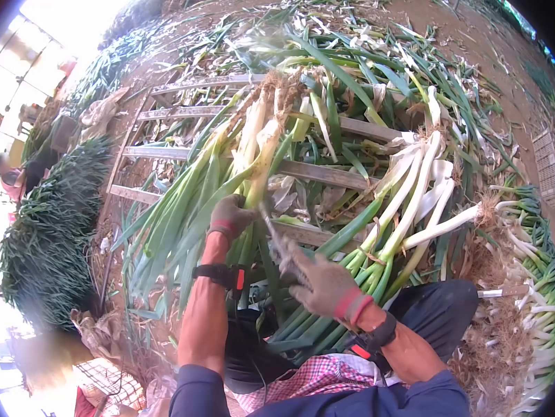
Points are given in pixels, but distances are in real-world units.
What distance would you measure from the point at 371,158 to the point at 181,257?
2.327ft

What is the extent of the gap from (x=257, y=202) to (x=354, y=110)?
1.656 ft

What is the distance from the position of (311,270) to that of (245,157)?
33.0 cm

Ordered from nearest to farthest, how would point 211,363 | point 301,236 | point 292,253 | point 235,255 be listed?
point 211,363 → point 292,253 → point 235,255 → point 301,236

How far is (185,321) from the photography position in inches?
10.88

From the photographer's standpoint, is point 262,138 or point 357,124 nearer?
point 262,138

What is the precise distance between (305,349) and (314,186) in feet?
1.671

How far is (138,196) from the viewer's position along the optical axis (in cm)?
67.6

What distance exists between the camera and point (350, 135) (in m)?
0.798

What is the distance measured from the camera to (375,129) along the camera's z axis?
545 mm

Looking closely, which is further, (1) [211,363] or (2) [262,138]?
(2) [262,138]

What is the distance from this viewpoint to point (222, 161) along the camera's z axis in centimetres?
56.3

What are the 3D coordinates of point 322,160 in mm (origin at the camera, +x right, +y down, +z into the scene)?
(158, -170, 735)

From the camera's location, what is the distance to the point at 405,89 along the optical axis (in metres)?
0.520

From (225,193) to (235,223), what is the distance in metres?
0.114

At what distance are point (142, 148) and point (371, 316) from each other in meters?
0.920

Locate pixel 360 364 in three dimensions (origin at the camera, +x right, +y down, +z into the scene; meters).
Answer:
(0.172, 0.312, 0.322)

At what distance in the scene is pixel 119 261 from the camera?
1.048 metres

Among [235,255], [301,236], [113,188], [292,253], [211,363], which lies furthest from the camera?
[113,188]

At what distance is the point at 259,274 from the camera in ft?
1.804

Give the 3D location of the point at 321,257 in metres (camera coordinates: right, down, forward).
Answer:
(0.080, 0.088, 0.376)

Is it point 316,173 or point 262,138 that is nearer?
point 262,138

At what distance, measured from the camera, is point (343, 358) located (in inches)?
13.56
